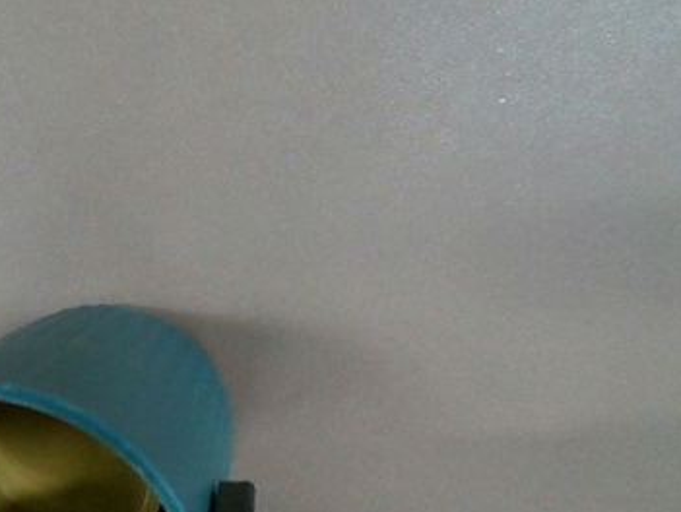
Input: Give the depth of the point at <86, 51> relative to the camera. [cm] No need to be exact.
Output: 20 cm
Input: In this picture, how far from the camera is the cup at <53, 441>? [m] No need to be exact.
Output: 0.20 m
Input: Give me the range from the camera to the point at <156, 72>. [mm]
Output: 202 mm
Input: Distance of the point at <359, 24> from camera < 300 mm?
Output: yes
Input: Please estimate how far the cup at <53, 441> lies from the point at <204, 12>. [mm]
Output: 127 mm
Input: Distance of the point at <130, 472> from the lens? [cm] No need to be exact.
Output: 21 cm
